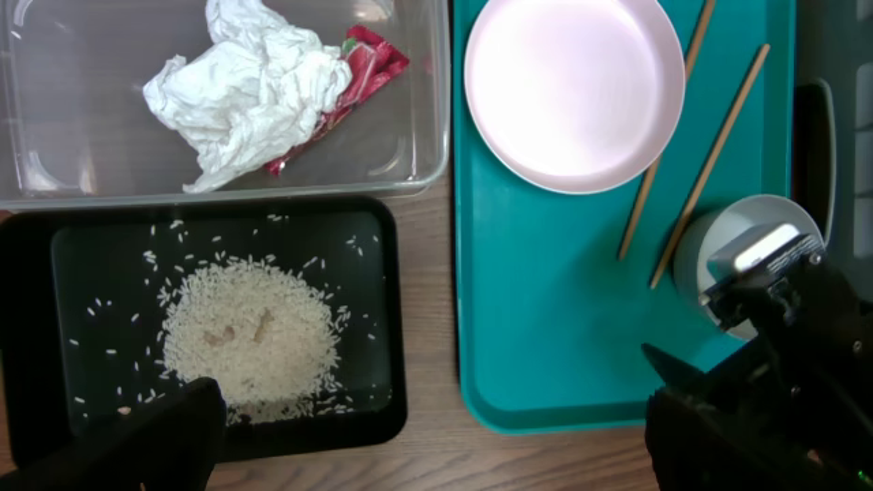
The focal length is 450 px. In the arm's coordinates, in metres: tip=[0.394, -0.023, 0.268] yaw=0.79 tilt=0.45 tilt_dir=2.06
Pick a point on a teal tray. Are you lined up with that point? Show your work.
Teal tray: pixel (562, 311)
Going straight down, the gripper lands at: (389, 278)
Gap right in the picture ~ 0.150 m
Gap up in the picture ~ -0.030 m
Picture right, in the arm's axes = (cos(yaw), sin(yaw)) = (cos(0.79), sin(0.79)) = (0.704, 0.710)
Picture up, in the arm's axes = (-sin(yaw), cos(yaw)) = (-0.710, 0.704)
Move = gap right * picture right + gap up * picture up = 0.150 * (0.704, 0.710) + (-0.030) * (-0.710, 0.704) = (0.127, 0.085) m
New position = tip + move = (0.394, -0.023) + (0.127, 0.085) = (0.521, 0.062) m
Length of the move = sqrt(0.127**2 + 0.085**2) = 0.153 m
Lined up (within 0.02 m)? 0.153 >= 0.02, so no
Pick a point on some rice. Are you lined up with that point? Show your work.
Rice: pixel (268, 356)
Going straight down, the gripper lands at: (389, 278)
Gap right in the picture ~ -0.096 m
Gap up in the picture ~ -0.064 m
Picture right, in the arm's axes = (cos(yaw), sin(yaw)) = (cos(0.79), sin(0.79)) = (0.704, 0.710)
Picture up, in the arm's axes = (-sin(yaw), cos(yaw)) = (-0.710, 0.704)
Move = gap right * picture right + gap up * picture up = -0.096 * (0.704, 0.710) + (-0.064) * (-0.710, 0.704) = (-0.022, -0.113) m
New position = tip + move = (0.394, -0.023) + (-0.022, -0.113) = (0.372, -0.136) m
Length of the move = sqrt((-0.022)**2 + (-0.113)**2) = 0.115 m
Lined up (within 0.02 m)? 0.115 >= 0.02, so no
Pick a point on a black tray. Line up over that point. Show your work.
Black tray: pixel (71, 251)
Going straight down, the gripper lands at: (389, 278)
Gap right in the picture ~ -0.239 m
Gap up in the picture ~ 0.019 m
Picture right, in the arm's axes = (cos(yaw), sin(yaw)) = (cos(0.79), sin(0.79)) = (0.704, 0.710)
Picture up, in the arm's axes = (-sin(yaw), cos(yaw)) = (-0.710, 0.704)
Move = gap right * picture right + gap up * picture up = -0.239 * (0.704, 0.710) + 0.019 * (-0.710, 0.704) = (-0.182, -0.156) m
New position = tip + move = (0.394, -0.023) + (-0.182, -0.156) = (0.212, -0.179) m
Length of the move = sqrt((-0.182)**2 + (-0.156)**2) = 0.240 m
Lined up before the move (within 0.02 m)? 0.240 >= 0.02, so no
